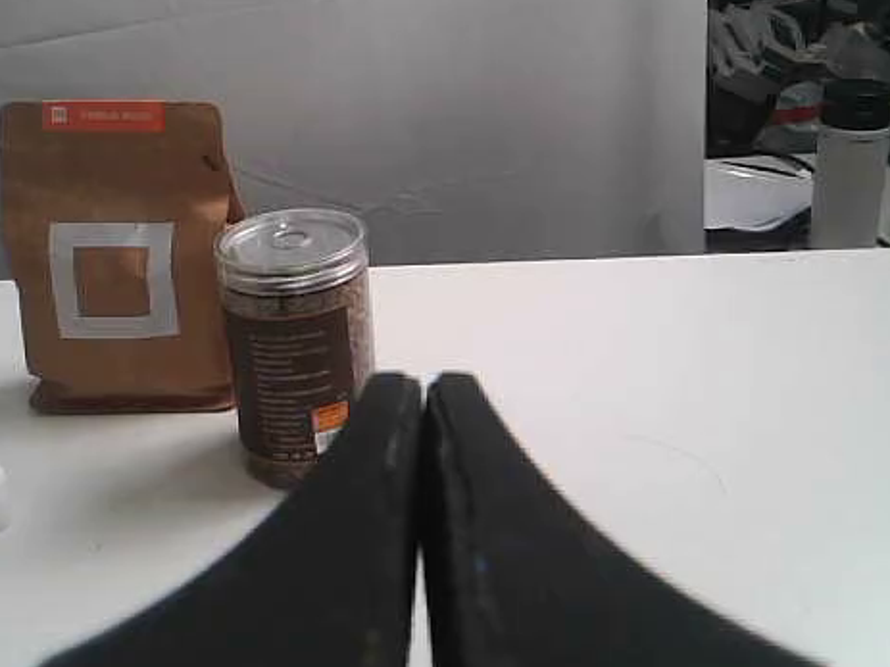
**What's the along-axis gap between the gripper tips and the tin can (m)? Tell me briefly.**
The approach-axis offset between the TCP and the tin can is 0.303 m.

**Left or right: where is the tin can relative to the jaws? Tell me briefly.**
The tin can is positioned to the gripper's left.

